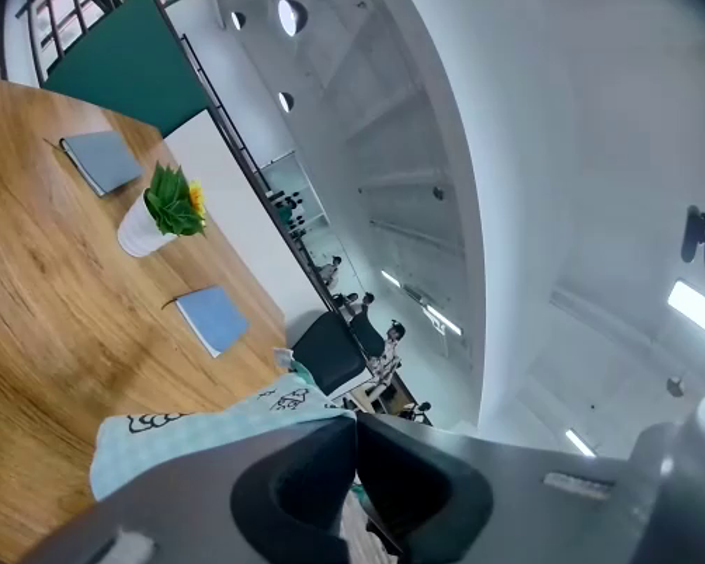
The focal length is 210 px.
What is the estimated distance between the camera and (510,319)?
1.982 metres

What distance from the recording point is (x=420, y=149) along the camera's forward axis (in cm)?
309.1

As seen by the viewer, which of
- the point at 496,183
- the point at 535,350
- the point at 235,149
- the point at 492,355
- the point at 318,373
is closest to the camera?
the point at 235,149

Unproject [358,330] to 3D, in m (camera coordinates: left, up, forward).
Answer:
(-0.034, -0.266, 1.139)

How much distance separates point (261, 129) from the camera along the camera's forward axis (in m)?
4.582

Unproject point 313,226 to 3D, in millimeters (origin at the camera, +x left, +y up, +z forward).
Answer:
(1055, 1533, 5752)

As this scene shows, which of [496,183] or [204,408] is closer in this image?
[204,408]

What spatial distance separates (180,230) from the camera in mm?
310

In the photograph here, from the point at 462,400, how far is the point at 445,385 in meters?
0.533

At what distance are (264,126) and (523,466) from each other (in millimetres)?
6429

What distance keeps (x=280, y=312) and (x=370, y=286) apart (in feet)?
15.830

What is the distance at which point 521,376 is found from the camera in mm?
2901

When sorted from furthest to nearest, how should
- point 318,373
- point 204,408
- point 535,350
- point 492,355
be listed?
point 535,350, point 492,355, point 318,373, point 204,408

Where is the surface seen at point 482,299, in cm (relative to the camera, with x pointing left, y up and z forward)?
(-118.1, -13.9, 173.8)

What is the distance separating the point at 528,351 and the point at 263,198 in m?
3.781

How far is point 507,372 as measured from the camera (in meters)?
2.570

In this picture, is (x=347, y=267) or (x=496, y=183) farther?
(x=347, y=267)

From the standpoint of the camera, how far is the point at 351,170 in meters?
5.296

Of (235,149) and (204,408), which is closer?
(204,408)

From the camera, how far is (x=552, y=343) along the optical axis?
2253 mm

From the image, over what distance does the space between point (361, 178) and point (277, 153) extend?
226.2 cm

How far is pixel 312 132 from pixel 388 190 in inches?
93.71

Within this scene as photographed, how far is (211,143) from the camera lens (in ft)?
2.203
